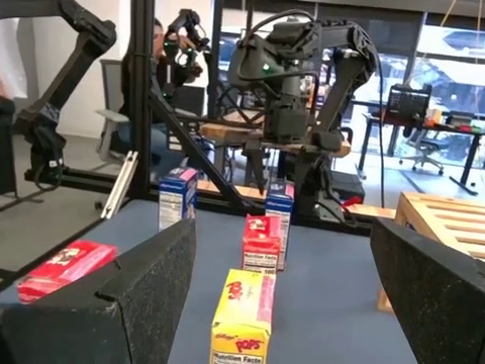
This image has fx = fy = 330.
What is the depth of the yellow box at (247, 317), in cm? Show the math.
Real size ~ 4.1 cm
Endpoints: (214, 315), (271, 320)
Size in the image = sqrt((271 - 214)**2 + (320 - 315)**2) = 57 px
Distance = focal length * real size / size in the image = 330 * 4.1 / 57 = 23.7 cm
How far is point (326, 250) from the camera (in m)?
0.59
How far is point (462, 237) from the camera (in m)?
0.30
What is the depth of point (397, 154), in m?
4.44
